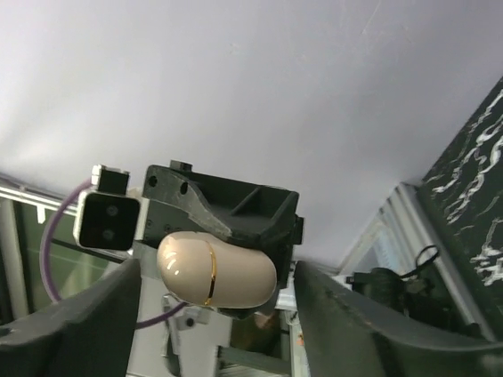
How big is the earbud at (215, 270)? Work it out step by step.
Physical span ≈ 4.5 cm
Edges: (158, 264), (276, 277)
Span in pixels = √((276 - 158)² + (277 - 264)²) = 119 px
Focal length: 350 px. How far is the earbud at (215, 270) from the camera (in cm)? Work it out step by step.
Distance from the camera = focal length · physical span / span in pixels = 350 · 4.5 / 119 = 13.2 cm
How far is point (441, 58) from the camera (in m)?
0.558
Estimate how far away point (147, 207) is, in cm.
25.9
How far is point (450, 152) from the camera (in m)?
0.596
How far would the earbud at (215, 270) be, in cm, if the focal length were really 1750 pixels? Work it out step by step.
Distance from the camera = focal length · physical span / span in pixels = 1750 · 4.5 / 119 = 66.2 cm
